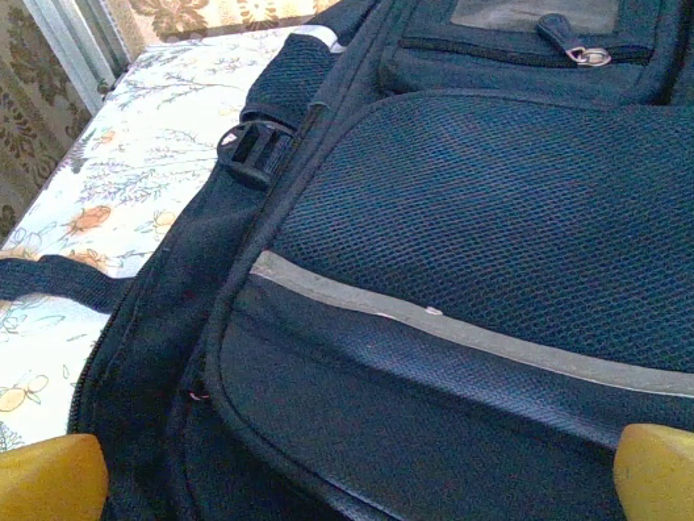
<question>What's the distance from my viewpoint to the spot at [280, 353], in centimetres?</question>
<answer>14.2 centimetres from the camera.</answer>
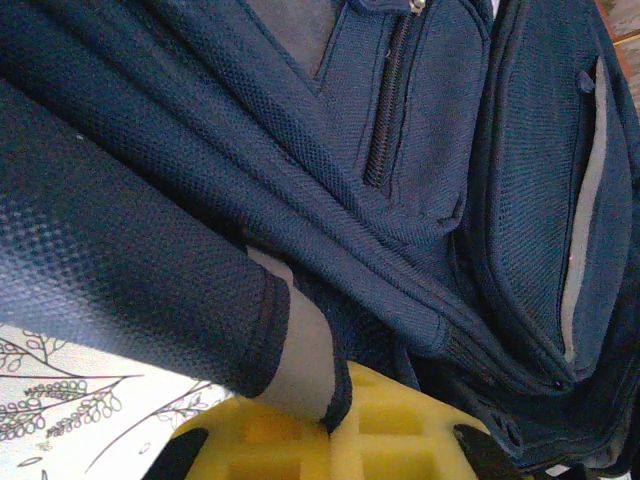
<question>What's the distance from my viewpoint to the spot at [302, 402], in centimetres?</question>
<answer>6.6 centimetres from the camera.</answer>
